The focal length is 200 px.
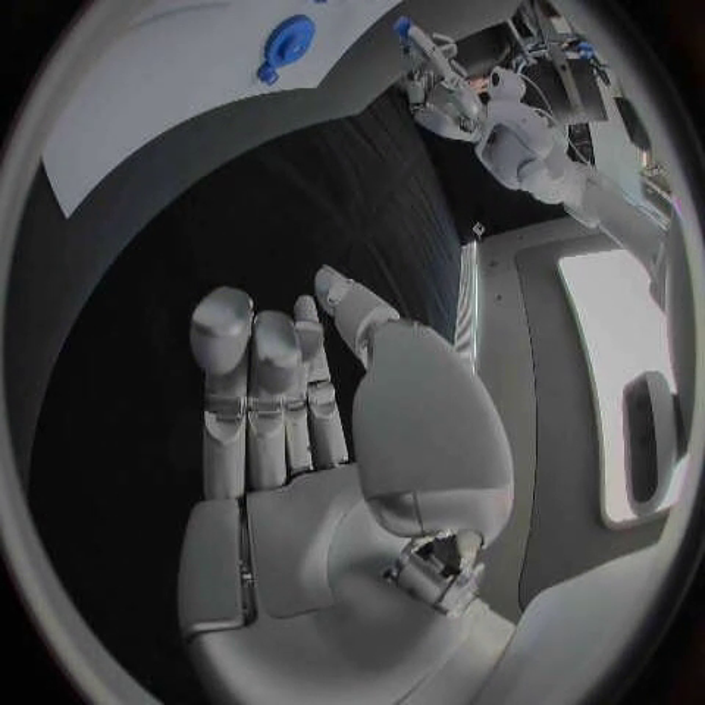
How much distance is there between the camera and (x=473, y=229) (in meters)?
2.189

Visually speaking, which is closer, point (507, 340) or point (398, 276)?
point (398, 276)

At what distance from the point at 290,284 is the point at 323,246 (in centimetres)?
22.1

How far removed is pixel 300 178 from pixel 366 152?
0.606 metres

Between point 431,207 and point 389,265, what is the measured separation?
1.059m

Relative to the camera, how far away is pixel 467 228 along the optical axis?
7.352 feet

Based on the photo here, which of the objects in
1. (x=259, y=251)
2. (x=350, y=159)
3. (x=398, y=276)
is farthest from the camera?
(x=398, y=276)

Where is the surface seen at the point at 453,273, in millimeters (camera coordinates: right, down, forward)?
(1228, -719, 2036)

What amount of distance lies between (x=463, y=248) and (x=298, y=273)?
2.699 metres

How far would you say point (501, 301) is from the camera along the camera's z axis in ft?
5.838

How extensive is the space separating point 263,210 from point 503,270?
8.316 ft

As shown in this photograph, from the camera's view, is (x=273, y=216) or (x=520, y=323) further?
(x=520, y=323)

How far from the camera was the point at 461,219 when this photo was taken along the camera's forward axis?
219.0 cm

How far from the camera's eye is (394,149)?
1.223 meters

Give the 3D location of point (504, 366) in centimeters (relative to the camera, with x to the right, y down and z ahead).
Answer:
(152.8, 11.7, 156.4)

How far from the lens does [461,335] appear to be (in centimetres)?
202.3

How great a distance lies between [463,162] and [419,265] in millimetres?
1525

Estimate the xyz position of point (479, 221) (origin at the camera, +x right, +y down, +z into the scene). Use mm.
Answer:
(1776, -1400, 2088)

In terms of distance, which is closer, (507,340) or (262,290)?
(262,290)

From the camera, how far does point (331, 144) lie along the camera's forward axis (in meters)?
0.794

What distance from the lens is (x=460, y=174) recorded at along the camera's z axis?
5.902 feet

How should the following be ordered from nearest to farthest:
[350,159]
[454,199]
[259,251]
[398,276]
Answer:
[259,251], [350,159], [398,276], [454,199]

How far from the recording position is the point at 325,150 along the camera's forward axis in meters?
0.770
